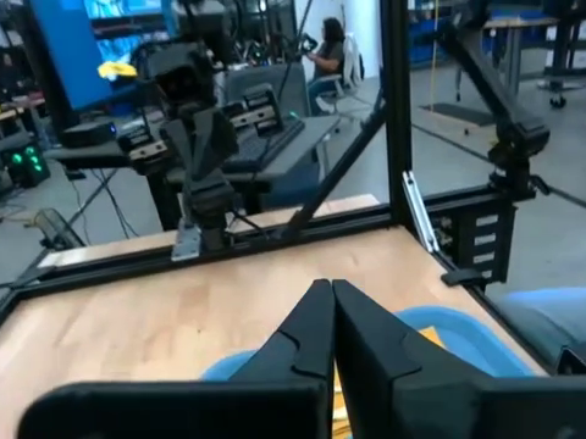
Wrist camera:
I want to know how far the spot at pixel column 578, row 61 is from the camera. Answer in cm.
410.6 cm

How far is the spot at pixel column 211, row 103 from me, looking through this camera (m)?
0.417 m

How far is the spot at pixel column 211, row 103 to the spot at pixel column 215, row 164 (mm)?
64 mm

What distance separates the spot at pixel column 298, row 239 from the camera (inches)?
29.2 in

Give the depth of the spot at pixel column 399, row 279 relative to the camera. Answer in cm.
60.6 cm

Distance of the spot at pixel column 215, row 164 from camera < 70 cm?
Yes

